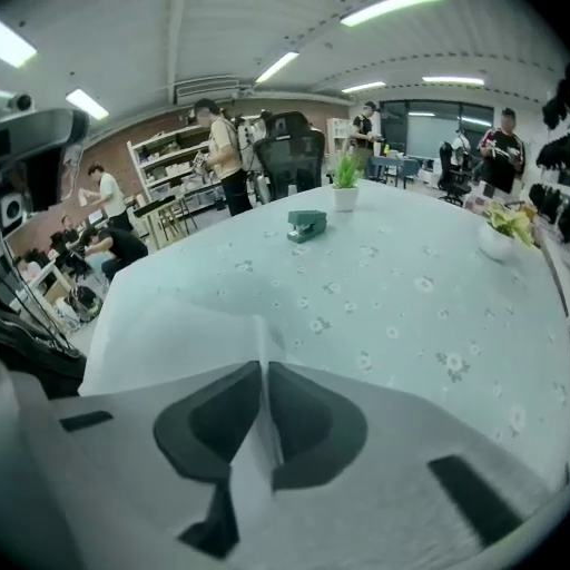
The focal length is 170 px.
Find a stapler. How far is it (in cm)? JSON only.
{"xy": [310, 223], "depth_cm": 23.2}
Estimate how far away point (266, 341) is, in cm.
13.2
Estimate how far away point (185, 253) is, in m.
0.292
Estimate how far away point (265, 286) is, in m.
0.183
